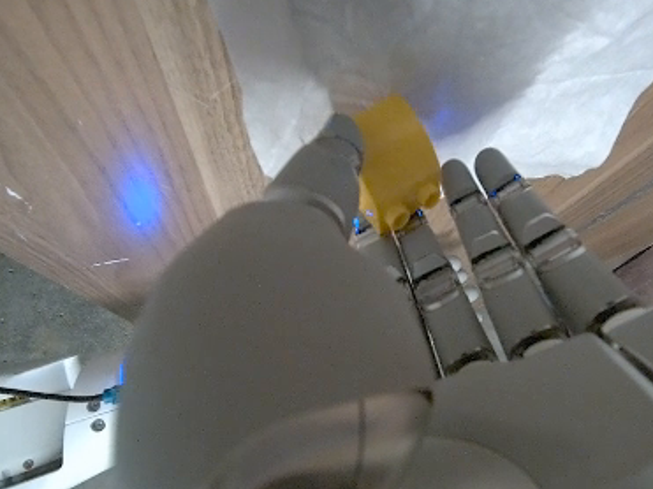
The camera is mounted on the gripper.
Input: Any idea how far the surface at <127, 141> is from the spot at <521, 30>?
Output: 15.8 cm.
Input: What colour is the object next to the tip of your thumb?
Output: Yellow
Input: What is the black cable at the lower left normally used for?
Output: A cable like that is normally used to carry power or data between devices.
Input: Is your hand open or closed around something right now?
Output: My hand is partly closed, with the thumb and nearby fingers around a block, while the other fingers are extended.
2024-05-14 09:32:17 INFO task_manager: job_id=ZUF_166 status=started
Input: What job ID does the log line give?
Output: ZUF_166
